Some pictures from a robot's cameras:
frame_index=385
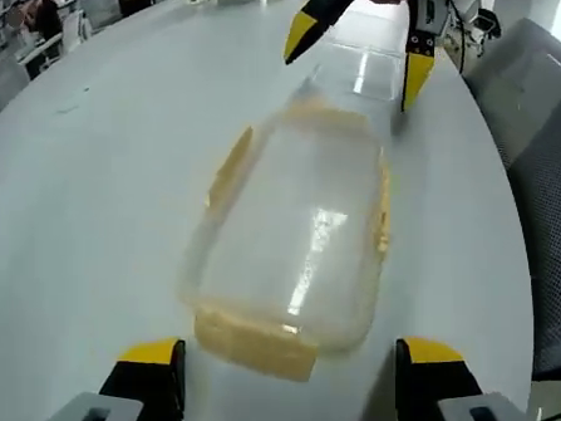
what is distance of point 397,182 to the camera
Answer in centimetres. 18.5 cm
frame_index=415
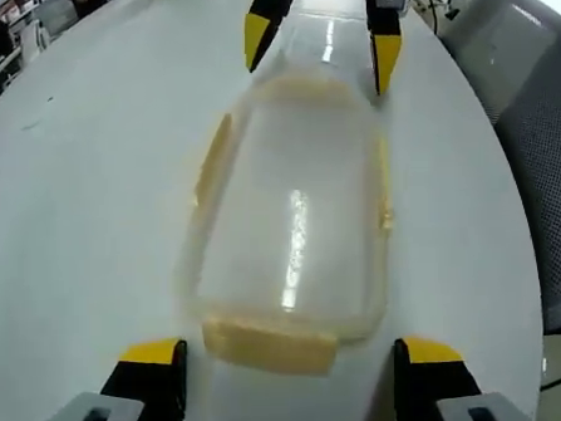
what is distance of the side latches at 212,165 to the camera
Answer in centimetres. 17.8 cm
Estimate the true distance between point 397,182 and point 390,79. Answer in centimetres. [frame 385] 18.4 cm
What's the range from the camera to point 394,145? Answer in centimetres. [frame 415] 17.9 cm
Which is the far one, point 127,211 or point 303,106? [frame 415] point 303,106
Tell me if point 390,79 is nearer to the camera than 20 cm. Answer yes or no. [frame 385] no
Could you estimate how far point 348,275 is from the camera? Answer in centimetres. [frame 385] 14.5 cm
